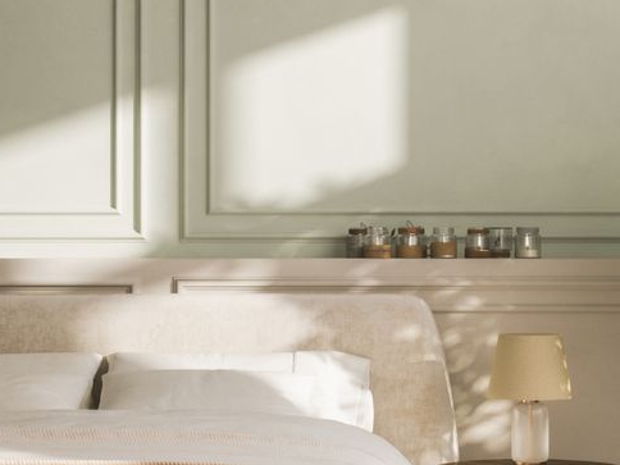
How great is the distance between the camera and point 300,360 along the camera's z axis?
4681 mm

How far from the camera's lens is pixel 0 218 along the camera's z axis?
5178 mm

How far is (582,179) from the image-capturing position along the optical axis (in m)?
5.07

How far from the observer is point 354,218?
5.11m

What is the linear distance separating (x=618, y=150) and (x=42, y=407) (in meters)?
2.22

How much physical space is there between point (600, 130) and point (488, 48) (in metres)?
0.50

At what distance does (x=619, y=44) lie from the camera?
16.7 ft

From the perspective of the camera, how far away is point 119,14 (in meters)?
5.19

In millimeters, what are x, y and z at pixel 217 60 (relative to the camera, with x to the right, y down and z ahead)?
(-333, -619, 5159)

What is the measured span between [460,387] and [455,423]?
139mm

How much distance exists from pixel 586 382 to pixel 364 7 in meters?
1.57

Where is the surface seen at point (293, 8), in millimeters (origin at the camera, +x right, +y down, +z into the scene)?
(-55, -809, 5153)

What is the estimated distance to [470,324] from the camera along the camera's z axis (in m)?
4.96

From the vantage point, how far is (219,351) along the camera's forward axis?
4.85 metres

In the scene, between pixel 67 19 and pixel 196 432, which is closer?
pixel 196 432

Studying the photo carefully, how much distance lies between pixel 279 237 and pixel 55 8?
1.16 metres

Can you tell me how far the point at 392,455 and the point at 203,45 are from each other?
1927 millimetres

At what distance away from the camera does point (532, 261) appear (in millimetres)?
4901

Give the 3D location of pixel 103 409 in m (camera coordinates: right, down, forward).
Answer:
(-0.63, 0.54, 4.33)

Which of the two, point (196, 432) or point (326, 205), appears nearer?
point (196, 432)
